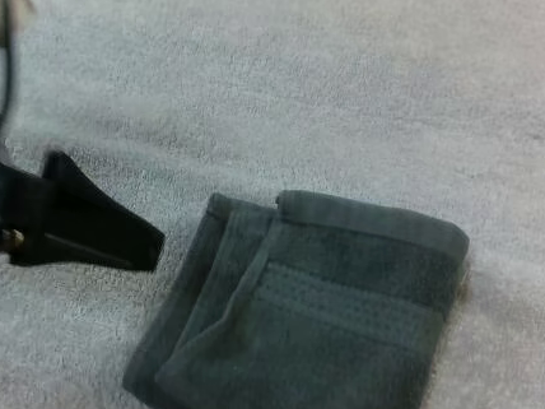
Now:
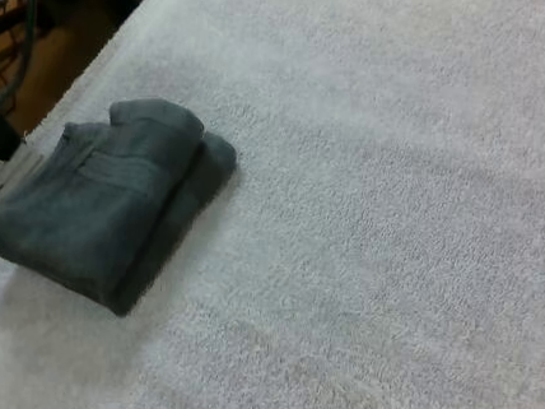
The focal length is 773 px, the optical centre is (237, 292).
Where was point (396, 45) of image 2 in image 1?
[72, 53]
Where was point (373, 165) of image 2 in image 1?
hidden
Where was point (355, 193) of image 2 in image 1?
hidden
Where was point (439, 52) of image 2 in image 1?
[114, 61]
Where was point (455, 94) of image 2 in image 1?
[132, 101]
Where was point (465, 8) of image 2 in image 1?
[133, 19]
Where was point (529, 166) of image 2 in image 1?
[202, 166]
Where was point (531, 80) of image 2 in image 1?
[197, 88]
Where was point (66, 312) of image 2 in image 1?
out of view
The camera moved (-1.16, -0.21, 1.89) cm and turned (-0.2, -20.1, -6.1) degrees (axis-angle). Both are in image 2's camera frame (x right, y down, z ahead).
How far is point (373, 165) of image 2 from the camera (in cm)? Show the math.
Same point in image 1: hidden, so can't triangulate
Depth ≈ 52.5 cm
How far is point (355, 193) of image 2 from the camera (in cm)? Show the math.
Same point in image 1: hidden, so can't triangulate
Depth ≈ 52.0 cm
